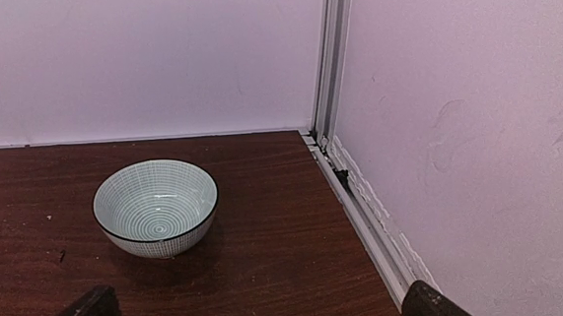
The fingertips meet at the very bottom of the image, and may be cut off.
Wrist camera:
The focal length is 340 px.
1. To center the gripper on the striped bowl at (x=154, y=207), go left or right? Tell me briefly.
I'd say left.
2. Say the depth of the striped bowl. Tell me briefly.
12.2 inches.
